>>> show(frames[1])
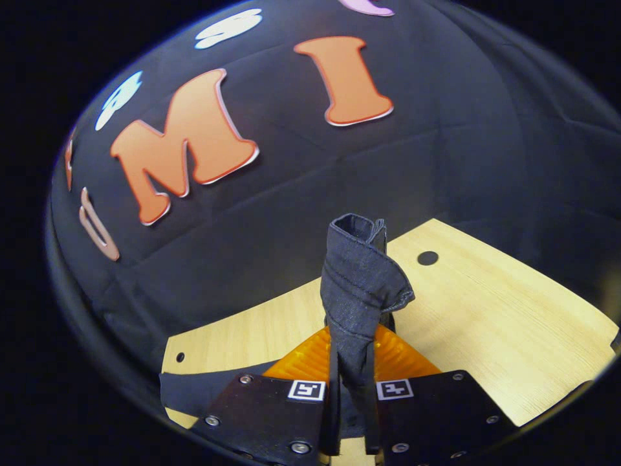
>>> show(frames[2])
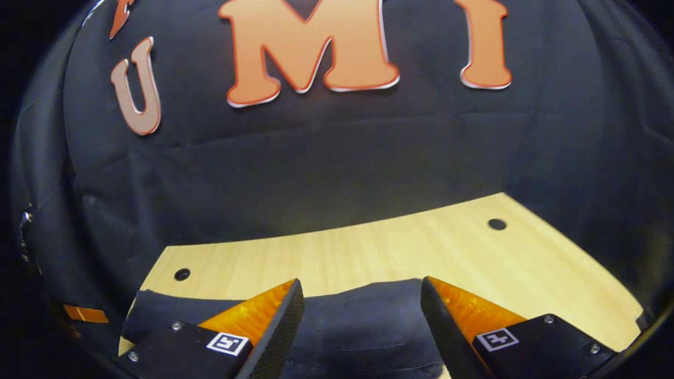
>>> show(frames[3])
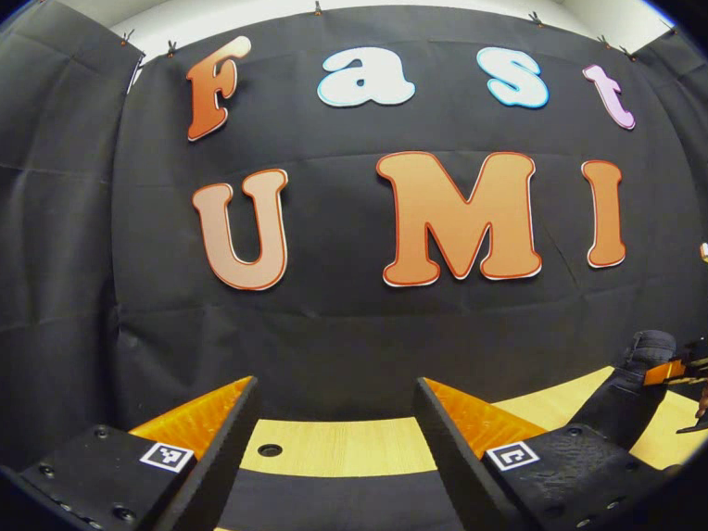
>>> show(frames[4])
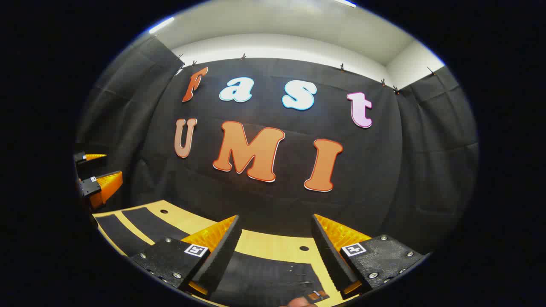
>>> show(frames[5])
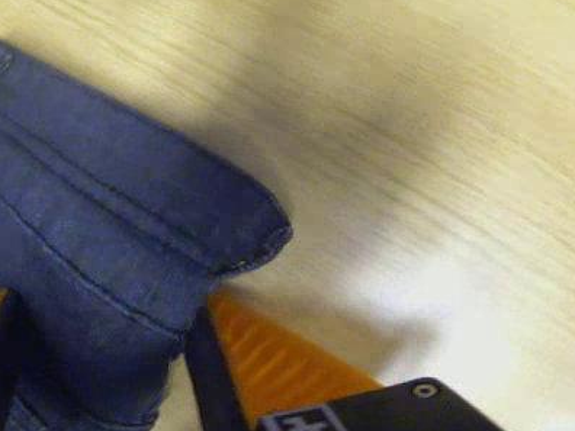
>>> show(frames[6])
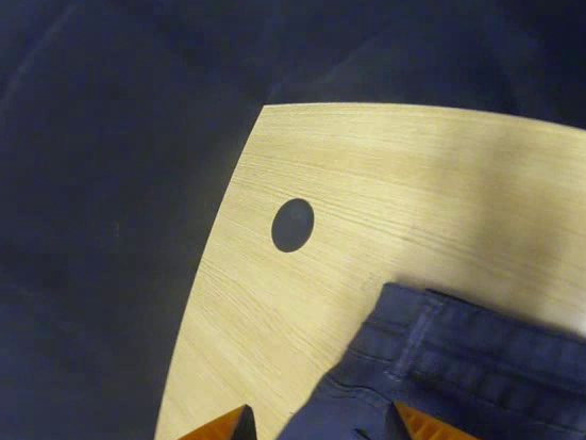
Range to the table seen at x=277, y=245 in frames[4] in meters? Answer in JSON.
{"answer_m": 0.561}
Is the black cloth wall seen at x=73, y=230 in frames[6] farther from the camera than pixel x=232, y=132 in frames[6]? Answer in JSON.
{"answer": false}
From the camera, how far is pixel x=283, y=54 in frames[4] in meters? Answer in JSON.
{"answer_m": 0.772}
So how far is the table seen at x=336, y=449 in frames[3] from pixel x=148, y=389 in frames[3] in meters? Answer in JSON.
{"answer_m": 0.623}
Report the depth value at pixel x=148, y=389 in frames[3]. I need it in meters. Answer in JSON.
{"answer_m": 0.697}
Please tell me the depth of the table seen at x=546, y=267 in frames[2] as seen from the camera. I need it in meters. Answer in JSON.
{"answer_m": 0.331}
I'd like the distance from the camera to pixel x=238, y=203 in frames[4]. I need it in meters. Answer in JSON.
{"answer_m": 0.693}
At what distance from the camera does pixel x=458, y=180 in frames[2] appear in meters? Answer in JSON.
{"answer_m": 0.578}
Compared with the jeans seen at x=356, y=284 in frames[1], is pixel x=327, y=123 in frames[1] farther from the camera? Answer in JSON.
{"answer": true}
